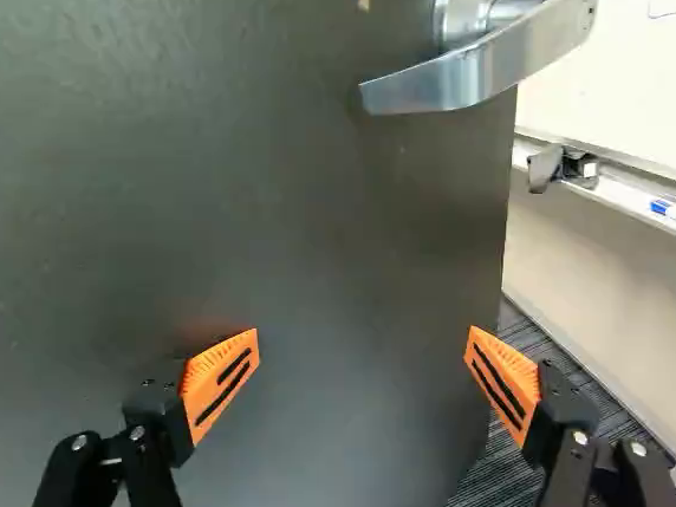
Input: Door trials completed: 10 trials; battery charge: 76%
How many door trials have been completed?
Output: 10 trials have been completed.
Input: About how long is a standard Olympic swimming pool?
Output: 50 metres
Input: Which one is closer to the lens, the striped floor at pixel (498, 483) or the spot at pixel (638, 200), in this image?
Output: The spot at pixel (638, 200).
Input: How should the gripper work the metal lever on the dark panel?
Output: Press down gently on the free end of the lever, then pull or push slowly without forcing it.
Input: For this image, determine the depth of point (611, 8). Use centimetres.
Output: 48.0 centimeters.
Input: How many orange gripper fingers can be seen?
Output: There are two orange gripper fingers.
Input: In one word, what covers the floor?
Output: Carpet
